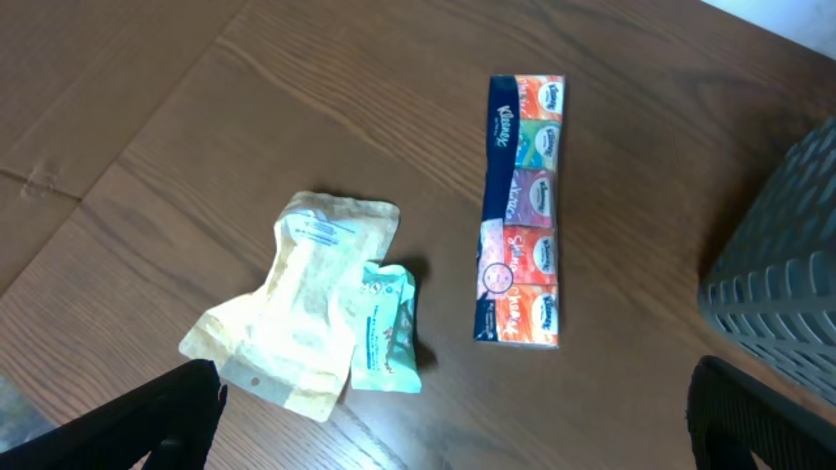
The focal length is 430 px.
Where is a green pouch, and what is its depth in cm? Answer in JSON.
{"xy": [384, 371], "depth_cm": 39.2}
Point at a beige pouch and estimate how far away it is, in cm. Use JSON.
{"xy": [274, 337], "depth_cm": 41.8}
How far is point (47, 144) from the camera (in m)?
0.54
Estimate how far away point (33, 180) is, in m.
0.53
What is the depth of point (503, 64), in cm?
49.8
